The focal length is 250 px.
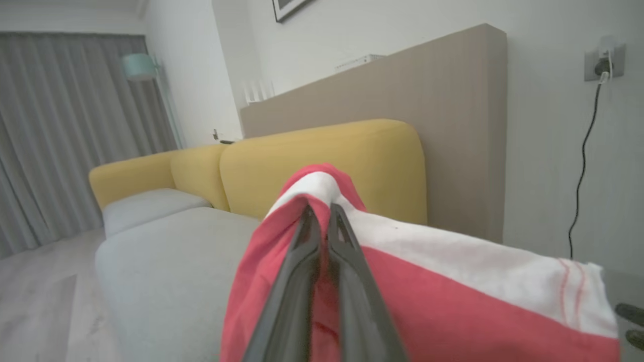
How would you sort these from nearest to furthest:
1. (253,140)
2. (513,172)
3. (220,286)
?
(220,286) < (513,172) < (253,140)

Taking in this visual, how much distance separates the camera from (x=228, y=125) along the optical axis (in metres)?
1.89

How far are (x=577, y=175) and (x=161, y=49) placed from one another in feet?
11.13

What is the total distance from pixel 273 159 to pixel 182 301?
23.89 inches

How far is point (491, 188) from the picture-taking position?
2.577ft

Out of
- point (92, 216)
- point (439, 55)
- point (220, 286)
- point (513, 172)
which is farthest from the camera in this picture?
point (92, 216)

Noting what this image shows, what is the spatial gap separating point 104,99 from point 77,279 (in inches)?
83.89

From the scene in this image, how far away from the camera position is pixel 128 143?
2.81 m

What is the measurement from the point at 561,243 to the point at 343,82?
101.2 cm

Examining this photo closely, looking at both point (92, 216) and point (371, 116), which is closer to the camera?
point (371, 116)

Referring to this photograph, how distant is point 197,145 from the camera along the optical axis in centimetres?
253.5

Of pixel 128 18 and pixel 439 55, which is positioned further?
pixel 128 18

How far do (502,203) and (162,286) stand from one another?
114.3 cm

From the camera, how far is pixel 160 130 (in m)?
3.03

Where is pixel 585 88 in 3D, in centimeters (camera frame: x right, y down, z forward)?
(78.4, -31.5, 69.3)

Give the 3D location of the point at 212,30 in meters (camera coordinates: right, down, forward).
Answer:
(-0.761, -1.117, 1.645)

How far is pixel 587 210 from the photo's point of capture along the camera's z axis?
2.511 ft

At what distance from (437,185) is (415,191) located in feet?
0.34

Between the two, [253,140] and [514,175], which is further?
[253,140]

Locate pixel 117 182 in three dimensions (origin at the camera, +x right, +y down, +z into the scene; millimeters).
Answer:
(-1838, -92, 2140)

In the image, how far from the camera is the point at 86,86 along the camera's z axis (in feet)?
8.20

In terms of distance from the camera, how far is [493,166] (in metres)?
0.79

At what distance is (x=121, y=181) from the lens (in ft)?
7.05
